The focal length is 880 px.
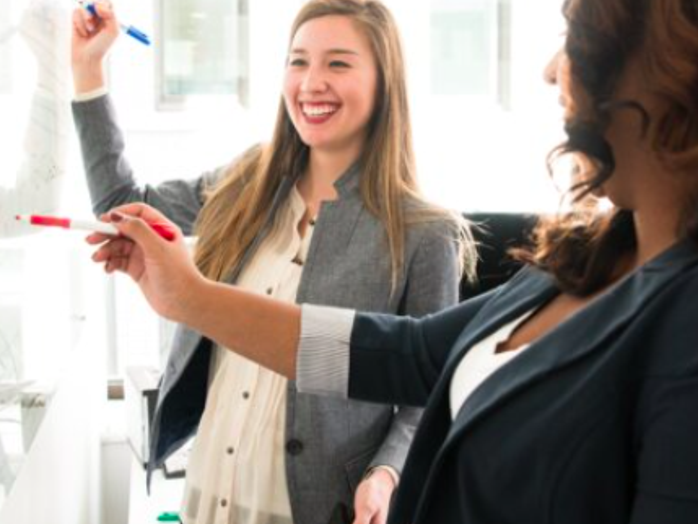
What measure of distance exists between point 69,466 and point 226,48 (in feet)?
4.73

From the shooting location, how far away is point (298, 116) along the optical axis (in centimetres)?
151

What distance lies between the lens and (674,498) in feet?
1.85

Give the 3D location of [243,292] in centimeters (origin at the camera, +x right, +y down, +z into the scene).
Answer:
(-13, 4, 107)

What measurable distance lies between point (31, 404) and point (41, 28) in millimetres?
527

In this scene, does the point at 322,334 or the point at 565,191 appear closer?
the point at 565,191

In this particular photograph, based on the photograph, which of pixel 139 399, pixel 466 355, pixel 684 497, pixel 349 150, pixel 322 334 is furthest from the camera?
pixel 139 399

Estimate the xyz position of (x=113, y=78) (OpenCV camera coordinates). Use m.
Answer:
(-0.69, -0.53, 2.57)

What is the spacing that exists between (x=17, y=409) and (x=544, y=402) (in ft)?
2.22

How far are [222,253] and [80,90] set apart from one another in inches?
15.6

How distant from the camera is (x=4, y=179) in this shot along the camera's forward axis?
1006 mm

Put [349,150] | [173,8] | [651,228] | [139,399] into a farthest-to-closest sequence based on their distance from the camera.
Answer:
[173,8], [139,399], [349,150], [651,228]

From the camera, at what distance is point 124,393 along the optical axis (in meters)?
2.51

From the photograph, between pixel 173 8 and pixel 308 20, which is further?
pixel 173 8

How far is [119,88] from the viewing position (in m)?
2.58

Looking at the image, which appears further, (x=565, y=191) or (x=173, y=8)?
(x=173, y=8)

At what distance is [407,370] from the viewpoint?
104cm

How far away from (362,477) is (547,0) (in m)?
1.98

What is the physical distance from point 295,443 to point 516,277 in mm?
546

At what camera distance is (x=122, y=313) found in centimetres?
273

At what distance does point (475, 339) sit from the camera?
88 cm

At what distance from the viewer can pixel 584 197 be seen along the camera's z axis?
2.76 ft

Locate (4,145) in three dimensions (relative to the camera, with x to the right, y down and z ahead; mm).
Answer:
(-395, -133, 1013)
